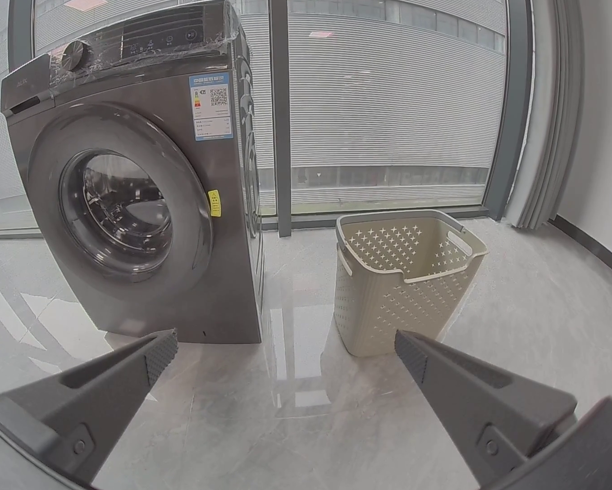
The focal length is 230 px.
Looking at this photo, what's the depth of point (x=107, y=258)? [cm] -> 47.4 centimeters
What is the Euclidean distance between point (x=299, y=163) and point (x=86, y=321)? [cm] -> 119.6 centimeters
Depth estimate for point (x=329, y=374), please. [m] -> 0.630 meters
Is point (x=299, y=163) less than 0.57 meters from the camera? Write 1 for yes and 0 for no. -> 0
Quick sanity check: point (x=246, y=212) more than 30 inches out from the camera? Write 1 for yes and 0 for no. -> 0
